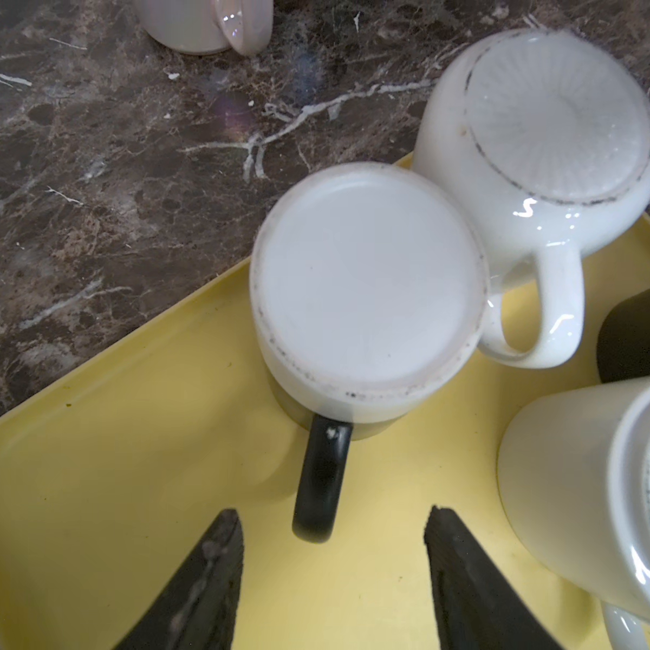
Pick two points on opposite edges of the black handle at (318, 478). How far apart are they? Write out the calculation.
True span ≈ 1.4 cm
Edge pixels: (301, 475), (341, 483)
Apparent span = √((341 - 301)² + (483 - 475)²) = 41 px
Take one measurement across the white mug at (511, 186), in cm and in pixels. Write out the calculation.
True span ≈ 8.2 cm
Edge pixels: (417, 140), (616, 238)
Apparent span = √((616 - 417)² + (238 - 140)²) = 222 px
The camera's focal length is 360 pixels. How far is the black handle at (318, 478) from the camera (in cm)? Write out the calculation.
Distance = focal length × true span / apparent span = 360 × 1.4 / 41 = 12.3 cm
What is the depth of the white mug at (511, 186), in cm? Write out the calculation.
Distance = focal length × true span / apparent span = 360 × 8.2 / 222 = 13.3 cm
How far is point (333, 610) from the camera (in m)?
0.17
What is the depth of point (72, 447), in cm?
18.1
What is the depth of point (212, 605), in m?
0.07
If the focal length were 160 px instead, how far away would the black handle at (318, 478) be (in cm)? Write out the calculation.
Distance = focal length × true span / apparent span = 160 × 1.4 / 41 = 5.5 cm
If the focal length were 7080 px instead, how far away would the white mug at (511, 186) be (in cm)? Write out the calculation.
Distance = focal length × true span / apparent span = 7080 × 8.2 / 222 = 261.5 cm
